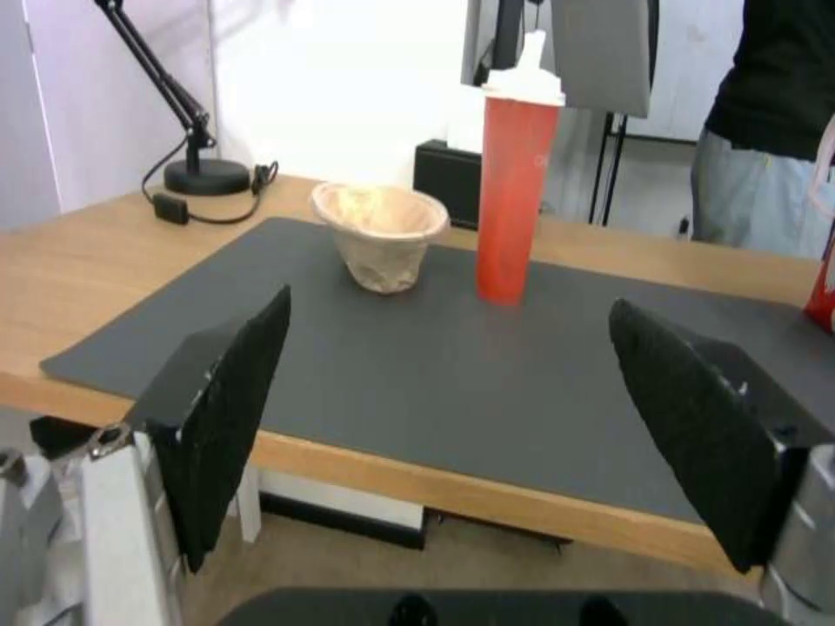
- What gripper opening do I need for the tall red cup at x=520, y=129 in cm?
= 6.3
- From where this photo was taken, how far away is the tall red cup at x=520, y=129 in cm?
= 42.3
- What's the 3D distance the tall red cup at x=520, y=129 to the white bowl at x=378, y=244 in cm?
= 16.6
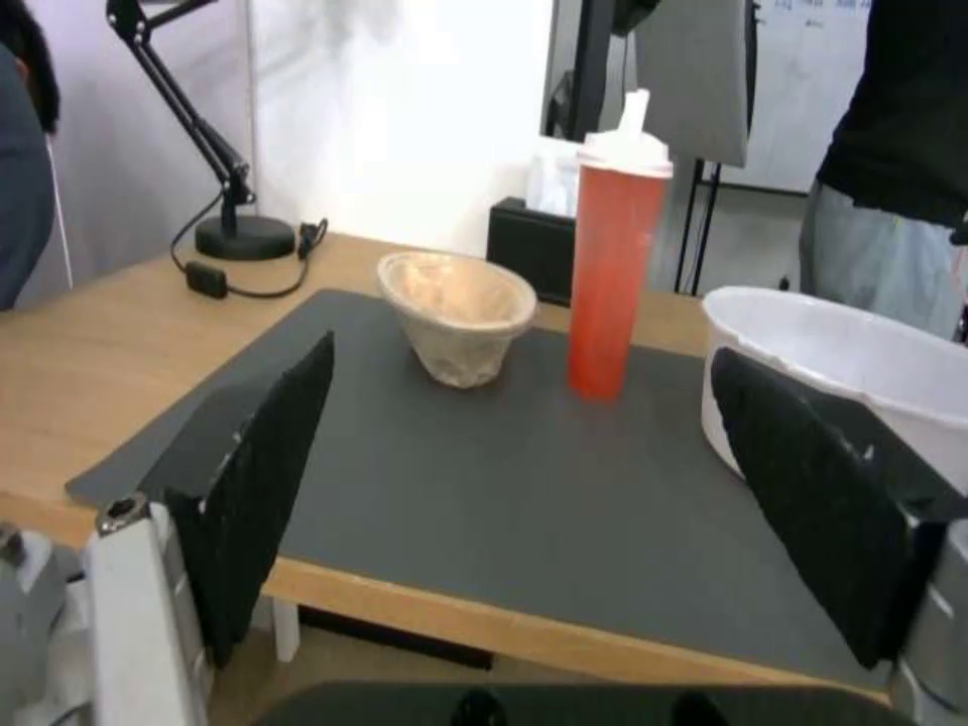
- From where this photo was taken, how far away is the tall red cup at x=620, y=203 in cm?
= 42.5
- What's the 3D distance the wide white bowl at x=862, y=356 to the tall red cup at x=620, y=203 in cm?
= 28.3
